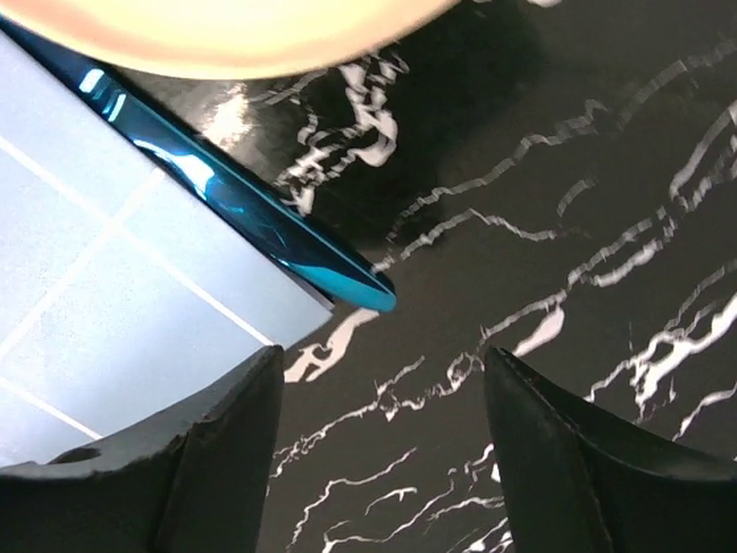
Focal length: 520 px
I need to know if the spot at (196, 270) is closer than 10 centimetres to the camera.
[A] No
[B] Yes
[A]
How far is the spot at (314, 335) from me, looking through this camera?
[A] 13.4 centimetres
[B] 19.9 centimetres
[B]
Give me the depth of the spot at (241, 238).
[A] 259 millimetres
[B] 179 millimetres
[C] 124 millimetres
[B]
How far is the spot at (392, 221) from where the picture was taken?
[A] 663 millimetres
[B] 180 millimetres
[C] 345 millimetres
[B]
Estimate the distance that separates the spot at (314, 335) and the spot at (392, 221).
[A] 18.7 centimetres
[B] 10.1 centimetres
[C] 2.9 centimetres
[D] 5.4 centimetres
[D]
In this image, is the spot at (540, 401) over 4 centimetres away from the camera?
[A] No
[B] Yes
[B]
